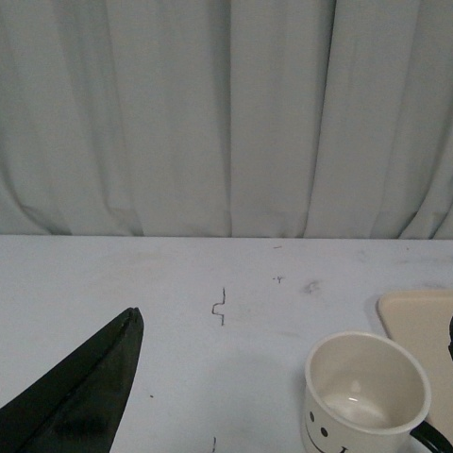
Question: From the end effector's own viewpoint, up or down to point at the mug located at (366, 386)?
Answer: Down.

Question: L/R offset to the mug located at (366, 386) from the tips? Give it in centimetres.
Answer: Right 9.9 centimeters.

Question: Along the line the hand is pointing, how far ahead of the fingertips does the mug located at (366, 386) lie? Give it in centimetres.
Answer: Approx. 16.0 centimeters.

